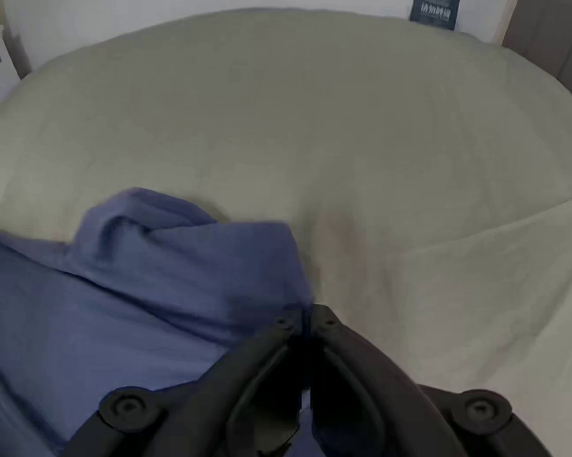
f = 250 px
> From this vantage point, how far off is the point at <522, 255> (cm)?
about 17.2 centimeters
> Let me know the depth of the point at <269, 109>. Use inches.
about 10.9 inches
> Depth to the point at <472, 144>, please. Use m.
about 0.243 meters
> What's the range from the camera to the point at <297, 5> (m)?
about 0.591 meters
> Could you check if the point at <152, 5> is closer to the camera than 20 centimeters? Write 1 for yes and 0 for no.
0
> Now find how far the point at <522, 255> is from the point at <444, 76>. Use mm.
about 354 millimeters
